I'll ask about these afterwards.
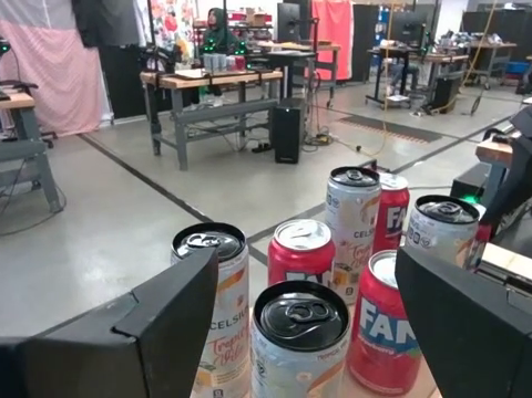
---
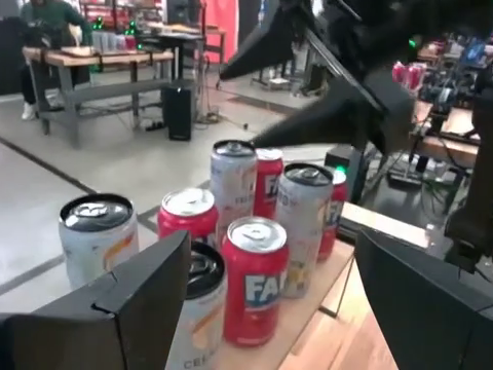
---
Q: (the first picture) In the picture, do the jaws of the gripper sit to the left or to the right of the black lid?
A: Left
